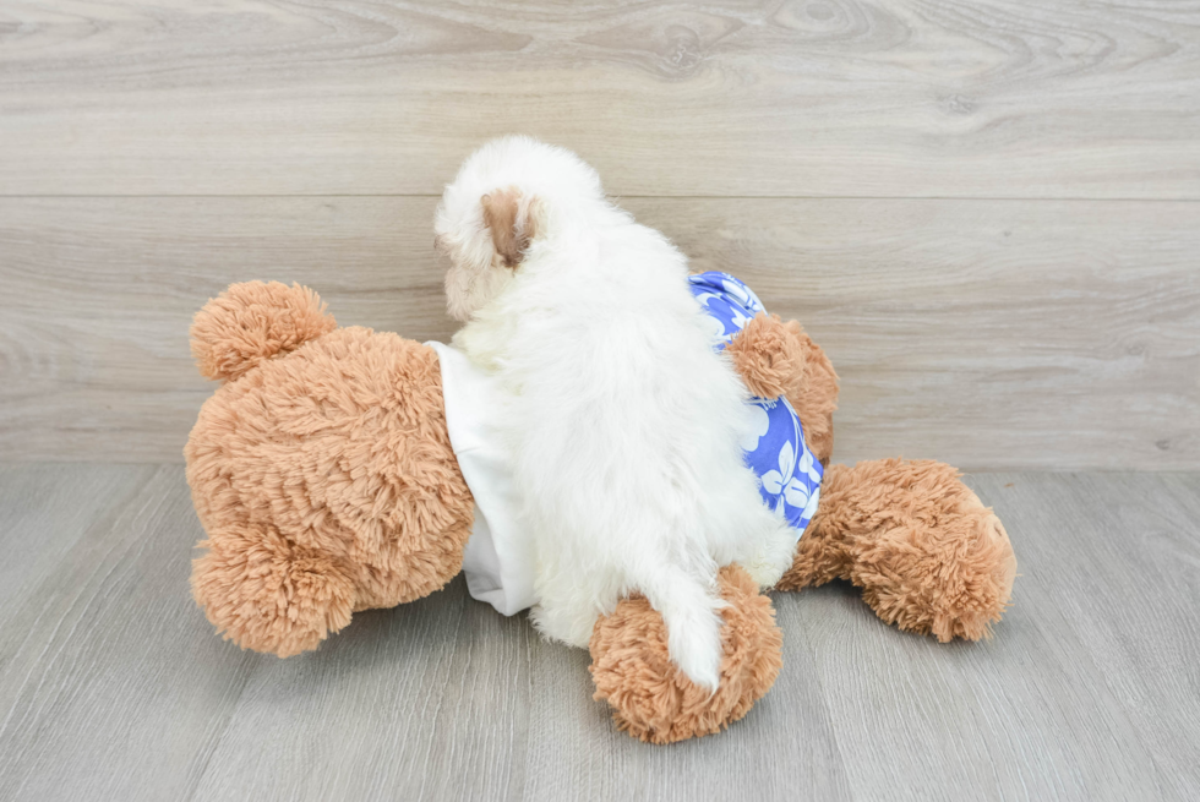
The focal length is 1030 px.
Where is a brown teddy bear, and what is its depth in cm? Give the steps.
Pixel: (404, 508)
Edge pixels: (190, 453), (1010, 588)
Size in the image = sqrt((1010 - 190)^2 + (588 - 453)^2) = 831 px
Actual size ≈ 40.0 cm
Depth = focal length * actual size / size in the image = 1030 * 40.0 / 831 = 49.6 cm
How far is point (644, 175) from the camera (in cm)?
61.1
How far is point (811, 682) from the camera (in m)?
0.51
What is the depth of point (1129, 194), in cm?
62.4
